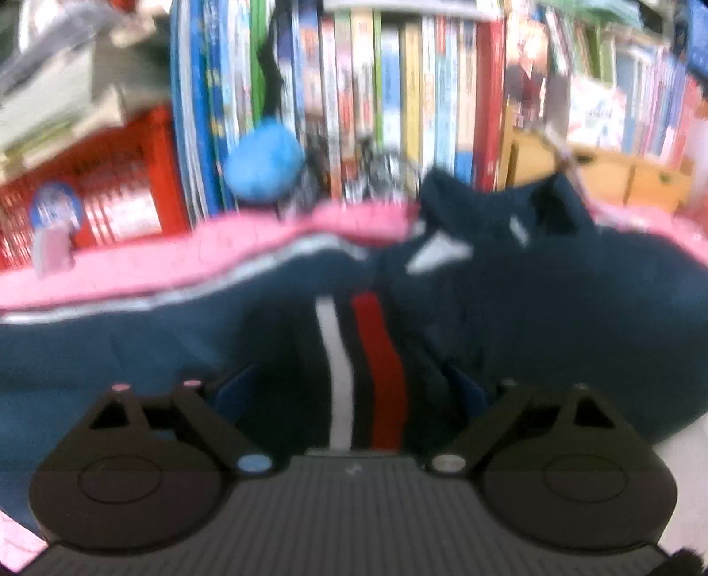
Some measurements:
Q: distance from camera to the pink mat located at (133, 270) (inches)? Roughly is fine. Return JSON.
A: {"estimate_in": 10}
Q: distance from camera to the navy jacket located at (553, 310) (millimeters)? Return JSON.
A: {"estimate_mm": 156}
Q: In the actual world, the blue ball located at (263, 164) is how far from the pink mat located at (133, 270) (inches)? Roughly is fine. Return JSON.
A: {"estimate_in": 6}
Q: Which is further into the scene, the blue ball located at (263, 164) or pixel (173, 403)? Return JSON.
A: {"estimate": "blue ball located at (263, 164)"}
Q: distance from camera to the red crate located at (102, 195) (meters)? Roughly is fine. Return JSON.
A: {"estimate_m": 0.27}
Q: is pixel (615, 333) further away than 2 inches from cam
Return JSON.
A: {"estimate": true}
